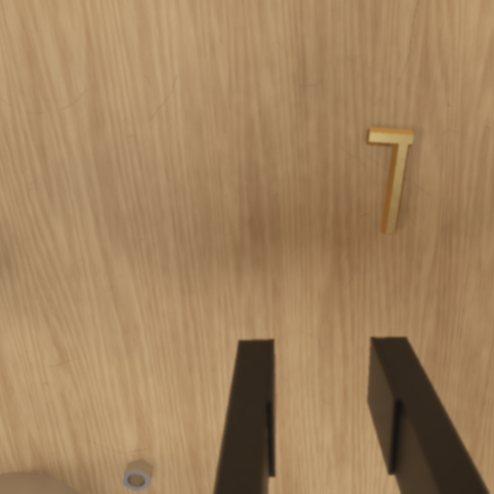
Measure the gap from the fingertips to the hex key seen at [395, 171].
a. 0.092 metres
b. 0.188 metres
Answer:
a.
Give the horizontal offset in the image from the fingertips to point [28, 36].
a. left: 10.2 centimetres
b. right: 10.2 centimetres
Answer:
a.
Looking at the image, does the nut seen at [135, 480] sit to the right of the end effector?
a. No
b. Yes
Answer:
a.
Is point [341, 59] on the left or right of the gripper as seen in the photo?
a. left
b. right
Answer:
b.
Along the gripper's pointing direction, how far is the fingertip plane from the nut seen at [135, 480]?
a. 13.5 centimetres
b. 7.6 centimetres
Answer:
b.
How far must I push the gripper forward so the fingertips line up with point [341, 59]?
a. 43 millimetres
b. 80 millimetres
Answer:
b.
